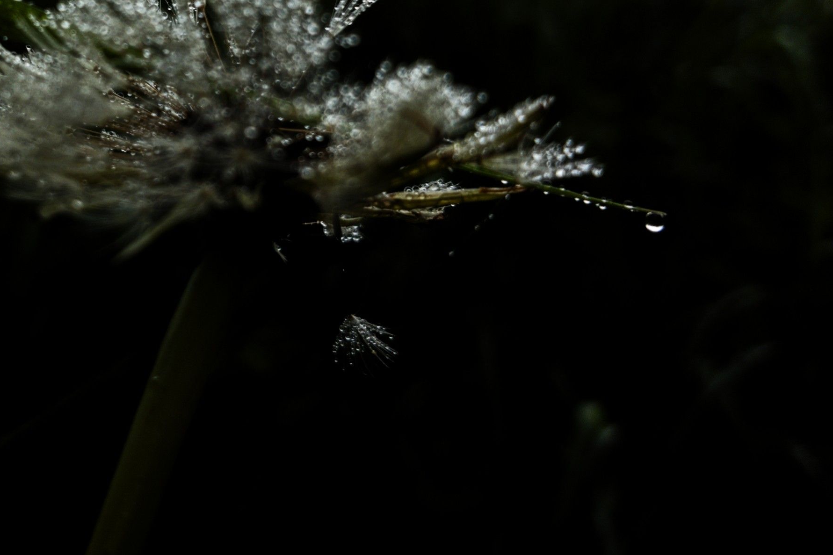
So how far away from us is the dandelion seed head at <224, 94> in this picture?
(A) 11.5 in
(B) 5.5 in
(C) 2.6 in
(C) 2.6 in
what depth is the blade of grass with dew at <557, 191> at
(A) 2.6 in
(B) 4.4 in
(A) 2.6 in
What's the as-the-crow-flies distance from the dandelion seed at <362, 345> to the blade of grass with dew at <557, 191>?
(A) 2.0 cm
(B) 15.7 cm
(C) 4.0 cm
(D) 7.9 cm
(A) 2.0 cm
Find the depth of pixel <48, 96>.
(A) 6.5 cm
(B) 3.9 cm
(A) 6.5 cm
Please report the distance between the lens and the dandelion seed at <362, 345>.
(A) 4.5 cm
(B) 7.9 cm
(B) 7.9 cm
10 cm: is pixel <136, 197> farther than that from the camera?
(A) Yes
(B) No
(B) No
